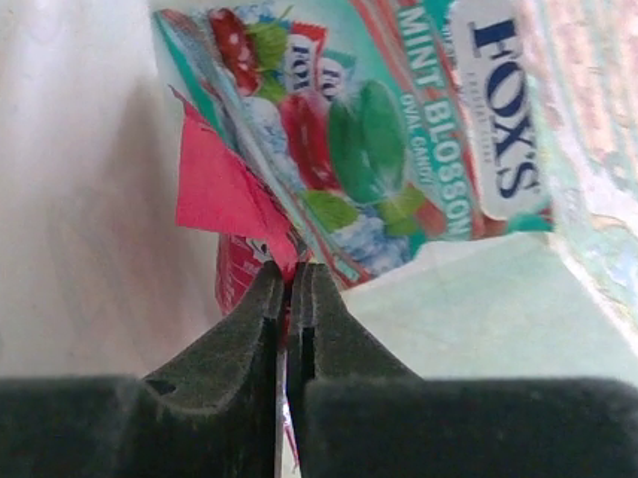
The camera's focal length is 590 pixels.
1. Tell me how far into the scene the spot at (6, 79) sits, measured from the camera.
Around 0.161 metres.
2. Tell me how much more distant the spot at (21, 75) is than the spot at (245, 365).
Around 0.082 metres.
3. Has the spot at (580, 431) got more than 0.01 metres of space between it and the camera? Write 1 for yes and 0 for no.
1
